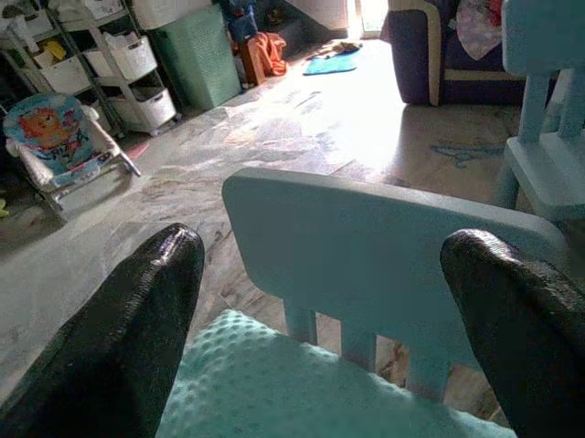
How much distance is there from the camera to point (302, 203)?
41.3 centimetres

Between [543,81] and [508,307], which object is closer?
[508,307]

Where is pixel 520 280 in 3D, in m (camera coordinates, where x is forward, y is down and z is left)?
(0.071, 0.012, -0.044)

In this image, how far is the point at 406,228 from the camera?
35.5cm

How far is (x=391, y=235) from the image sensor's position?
36.9 centimetres

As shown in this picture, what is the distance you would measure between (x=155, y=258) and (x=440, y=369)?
43.5cm

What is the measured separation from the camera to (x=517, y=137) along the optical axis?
0.999 metres

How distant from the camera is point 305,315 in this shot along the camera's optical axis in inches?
20.56

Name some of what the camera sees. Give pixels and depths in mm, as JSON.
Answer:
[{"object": "backrest", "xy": [384, 247], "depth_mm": 380}]

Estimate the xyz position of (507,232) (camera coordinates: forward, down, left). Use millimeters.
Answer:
(303, 13, -176)

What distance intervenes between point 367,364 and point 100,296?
0.478 meters

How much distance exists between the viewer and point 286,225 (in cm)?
44.4

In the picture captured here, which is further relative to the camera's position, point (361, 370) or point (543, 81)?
point (543, 81)

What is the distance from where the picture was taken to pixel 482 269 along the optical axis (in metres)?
0.084

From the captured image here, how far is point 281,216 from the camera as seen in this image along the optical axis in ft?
1.447

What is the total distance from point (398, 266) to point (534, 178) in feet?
2.271

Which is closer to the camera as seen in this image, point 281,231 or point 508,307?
point 508,307
